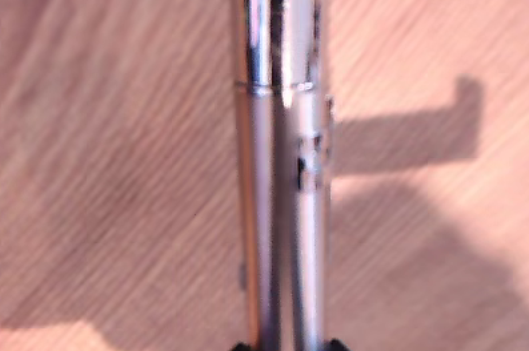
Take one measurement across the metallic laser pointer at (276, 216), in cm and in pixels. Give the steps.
Real size ~ 1.5 cm
Endpoints: (241, 217), (326, 216)
Size in the image = sqrt((326 - 241)**2 + (217 - 216)**2) = 85 px
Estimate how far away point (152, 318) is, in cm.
16.7
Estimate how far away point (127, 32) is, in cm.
14.0
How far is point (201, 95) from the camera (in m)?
0.147
